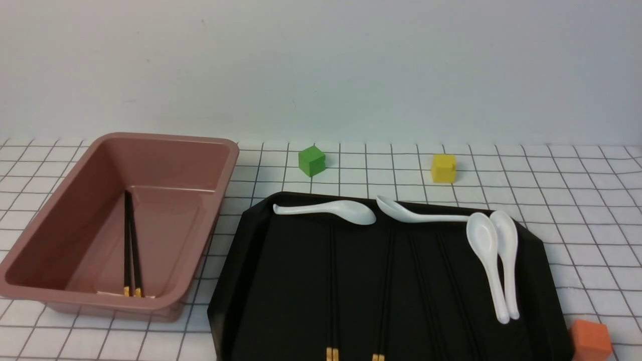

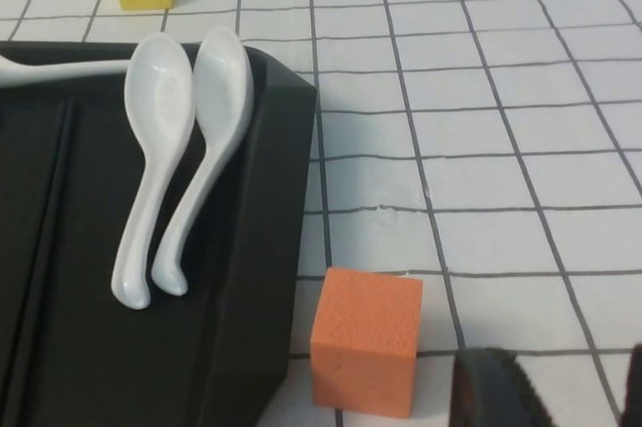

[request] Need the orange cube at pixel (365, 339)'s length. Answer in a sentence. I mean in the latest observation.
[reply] I'd guess 5.0 cm.
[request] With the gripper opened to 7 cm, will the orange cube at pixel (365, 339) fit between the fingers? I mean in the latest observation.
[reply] Yep.
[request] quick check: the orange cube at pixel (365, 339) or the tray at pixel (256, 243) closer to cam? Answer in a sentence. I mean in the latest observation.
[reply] It's the orange cube.
